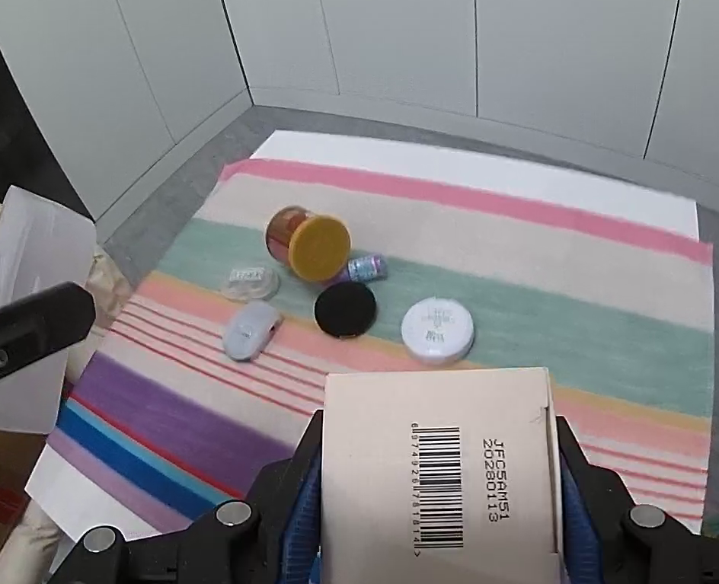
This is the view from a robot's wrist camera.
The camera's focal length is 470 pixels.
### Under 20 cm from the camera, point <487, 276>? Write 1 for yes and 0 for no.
0

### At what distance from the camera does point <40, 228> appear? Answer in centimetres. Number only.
12.1

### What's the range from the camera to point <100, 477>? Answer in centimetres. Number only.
34.7

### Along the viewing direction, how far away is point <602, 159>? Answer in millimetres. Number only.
1075

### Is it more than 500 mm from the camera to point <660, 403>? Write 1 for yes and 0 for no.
0

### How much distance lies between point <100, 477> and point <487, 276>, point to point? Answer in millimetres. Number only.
391

